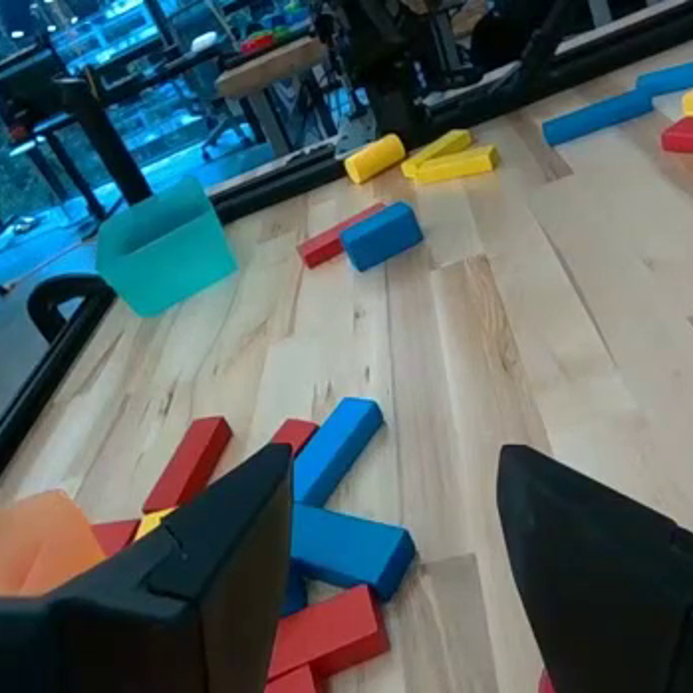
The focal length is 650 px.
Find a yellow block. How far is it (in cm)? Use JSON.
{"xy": [469, 161], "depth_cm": 60.3}
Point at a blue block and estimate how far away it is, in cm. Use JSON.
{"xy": [350, 553], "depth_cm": 28.5}
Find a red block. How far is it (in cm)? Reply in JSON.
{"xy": [187, 473], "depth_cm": 38.4}
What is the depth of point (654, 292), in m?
0.36
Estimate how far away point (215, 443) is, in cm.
40.6
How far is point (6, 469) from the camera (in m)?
0.51
